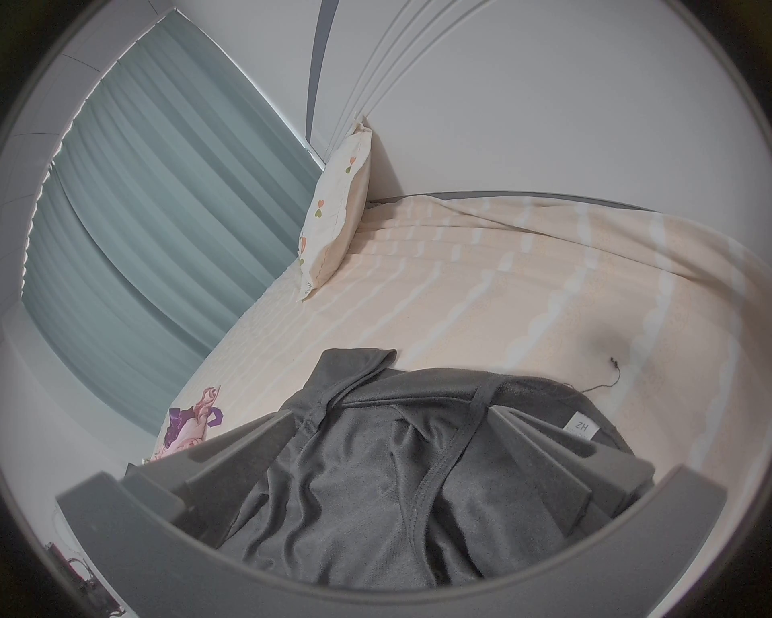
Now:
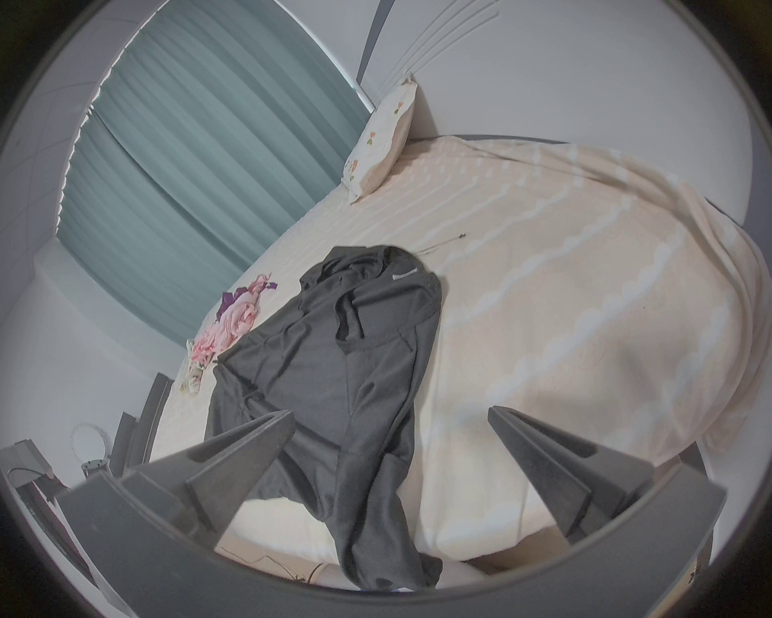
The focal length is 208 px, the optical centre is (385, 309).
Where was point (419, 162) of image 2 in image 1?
[385, 235]
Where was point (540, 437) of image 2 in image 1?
on the gripper
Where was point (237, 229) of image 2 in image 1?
[193, 310]
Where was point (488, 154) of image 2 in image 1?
[490, 223]
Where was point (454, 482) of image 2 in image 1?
out of view
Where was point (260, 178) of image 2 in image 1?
[212, 253]
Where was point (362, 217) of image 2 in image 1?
[316, 330]
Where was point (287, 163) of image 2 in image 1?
[240, 235]
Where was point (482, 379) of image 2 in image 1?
out of view
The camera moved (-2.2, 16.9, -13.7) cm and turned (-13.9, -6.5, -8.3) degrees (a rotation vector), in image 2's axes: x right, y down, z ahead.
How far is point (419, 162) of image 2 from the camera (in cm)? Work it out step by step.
In image 1: (385, 235)
Lens distortion: too large to triangulate
Estimated depth ≈ 54.0 cm
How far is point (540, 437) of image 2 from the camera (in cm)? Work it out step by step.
In image 1: it moves with the camera, so can't triangulate
Estimated depth ≈ 5.7 cm
